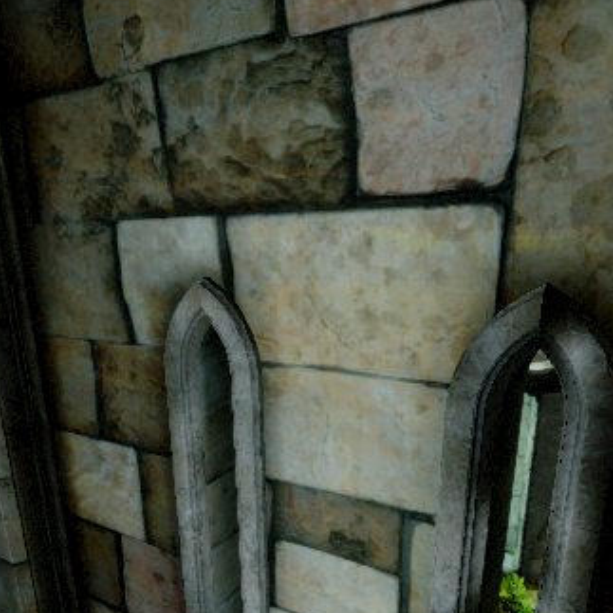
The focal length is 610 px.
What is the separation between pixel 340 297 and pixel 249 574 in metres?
1.05

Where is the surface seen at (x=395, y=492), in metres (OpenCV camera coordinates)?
(0.26, 0.55, 1.79)

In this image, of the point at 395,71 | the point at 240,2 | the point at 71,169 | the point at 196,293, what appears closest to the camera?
the point at 395,71

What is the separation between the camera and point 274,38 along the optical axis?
177 centimetres

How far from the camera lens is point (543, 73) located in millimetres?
1501

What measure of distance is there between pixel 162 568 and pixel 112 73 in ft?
6.09

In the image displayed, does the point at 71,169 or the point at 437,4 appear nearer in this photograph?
the point at 437,4

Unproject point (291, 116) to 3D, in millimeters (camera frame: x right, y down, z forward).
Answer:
(-59, -489, 1778)

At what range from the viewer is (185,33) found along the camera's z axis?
6.21ft

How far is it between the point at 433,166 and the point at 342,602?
1.35 m

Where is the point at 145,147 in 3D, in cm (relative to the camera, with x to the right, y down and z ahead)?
(-53, -50, 203)

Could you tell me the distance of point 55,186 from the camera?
2255mm

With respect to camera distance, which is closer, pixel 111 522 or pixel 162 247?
pixel 162 247

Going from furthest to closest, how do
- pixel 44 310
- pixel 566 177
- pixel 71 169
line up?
1. pixel 44 310
2. pixel 71 169
3. pixel 566 177

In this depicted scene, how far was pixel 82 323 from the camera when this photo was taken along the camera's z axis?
2318 millimetres

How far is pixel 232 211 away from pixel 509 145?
76cm

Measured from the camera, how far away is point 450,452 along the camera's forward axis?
1.65 metres

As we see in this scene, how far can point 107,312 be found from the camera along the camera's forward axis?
224 cm

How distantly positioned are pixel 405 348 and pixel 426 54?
69 cm

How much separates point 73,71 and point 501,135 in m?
1.40

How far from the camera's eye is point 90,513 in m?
2.52

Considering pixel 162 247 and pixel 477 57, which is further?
pixel 162 247

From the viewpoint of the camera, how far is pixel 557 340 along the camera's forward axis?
4.94 feet
